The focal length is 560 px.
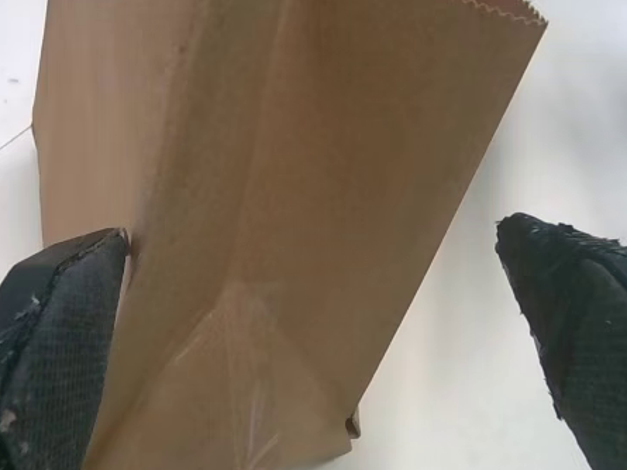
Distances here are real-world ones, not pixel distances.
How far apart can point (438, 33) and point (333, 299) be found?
70mm

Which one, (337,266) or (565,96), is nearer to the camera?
(337,266)

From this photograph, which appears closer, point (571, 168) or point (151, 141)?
point (151, 141)

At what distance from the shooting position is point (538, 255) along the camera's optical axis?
0.299 ft

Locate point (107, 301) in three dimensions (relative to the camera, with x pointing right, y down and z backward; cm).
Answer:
(-3.4, 1.1, -9.1)

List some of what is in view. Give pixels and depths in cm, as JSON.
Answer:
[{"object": "paper bag", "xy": [278, 210], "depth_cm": 11.4}]

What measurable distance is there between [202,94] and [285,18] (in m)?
0.018

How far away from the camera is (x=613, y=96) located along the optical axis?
42.3cm

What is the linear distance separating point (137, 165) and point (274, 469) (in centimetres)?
11.6

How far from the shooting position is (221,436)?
144mm

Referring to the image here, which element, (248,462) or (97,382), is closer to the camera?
(97,382)

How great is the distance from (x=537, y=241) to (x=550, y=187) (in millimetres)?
265

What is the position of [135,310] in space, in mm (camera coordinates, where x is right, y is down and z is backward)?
(-34, 14, -106)

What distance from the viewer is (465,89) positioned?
11.3cm

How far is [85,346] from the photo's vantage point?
0.079 meters

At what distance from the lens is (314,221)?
123 millimetres

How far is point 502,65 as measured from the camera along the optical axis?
0.364 feet

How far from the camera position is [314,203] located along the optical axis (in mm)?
119
